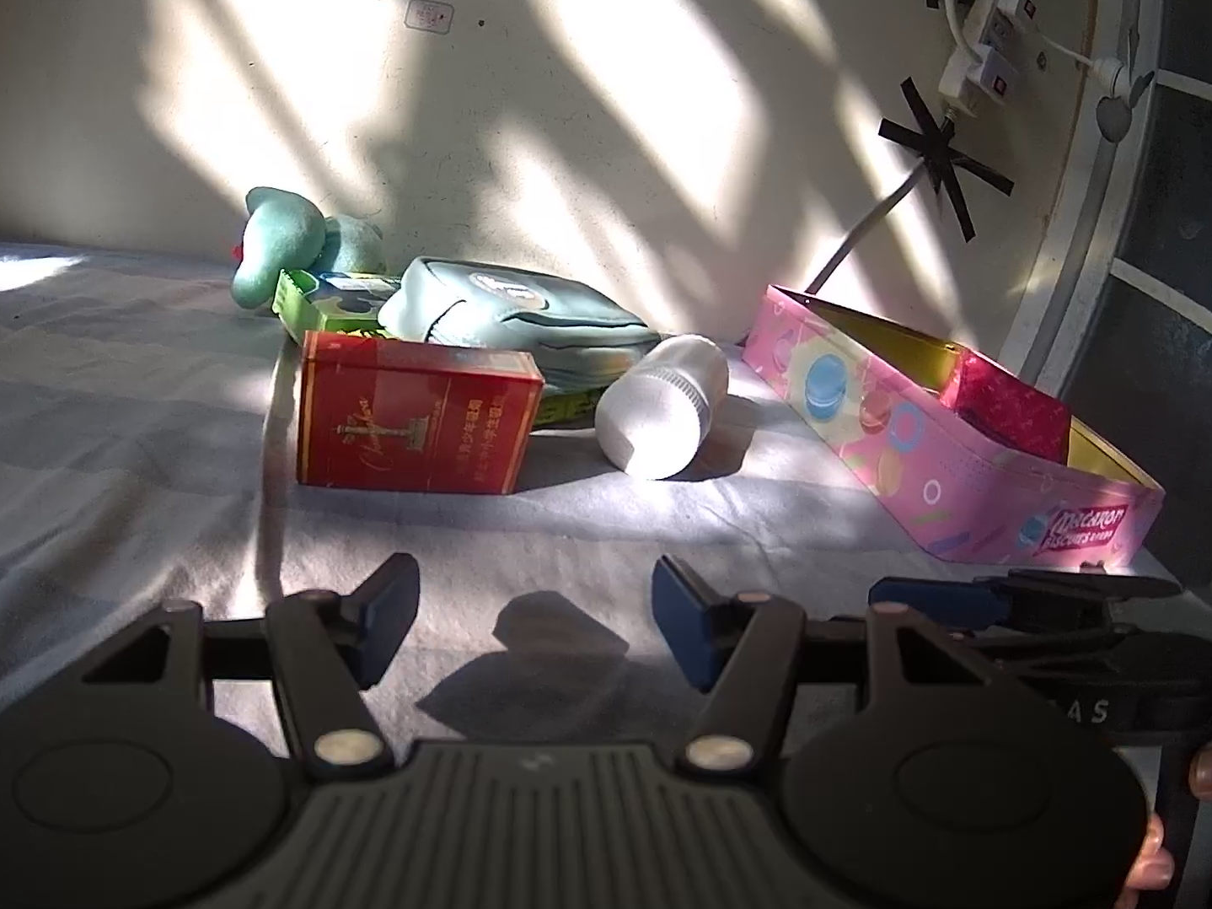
Question: If you guide a person facing the camera toward the red carton at (391, 416) by clock directions, with 12 straight ahead, is it closer to 9 o'clock or 3 o'clock?
Answer: 3 o'clock

Question: Moving the teal soft toy away from the photo's centre by pulling: which side is the puller on, right or left?
Answer: left

Question: Within the frame, could more equal-width items be lined up side by side to the right of the red carton at (391, 416) than to its left?
Answer: yes

